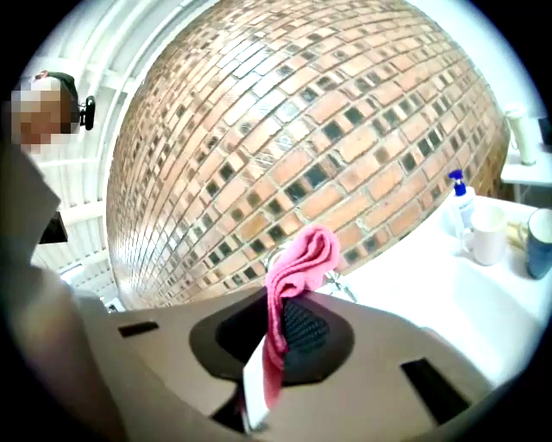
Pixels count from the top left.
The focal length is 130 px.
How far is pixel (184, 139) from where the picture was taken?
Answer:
The depth is 390 mm.
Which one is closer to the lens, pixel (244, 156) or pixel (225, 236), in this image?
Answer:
Pixel (244, 156) is in front.
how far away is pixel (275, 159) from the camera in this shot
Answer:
Somewhere near 335 mm.
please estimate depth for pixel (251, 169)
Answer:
Its depth is about 357 mm.
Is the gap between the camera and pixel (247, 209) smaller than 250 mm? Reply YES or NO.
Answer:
NO
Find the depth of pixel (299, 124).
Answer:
About 296 mm.
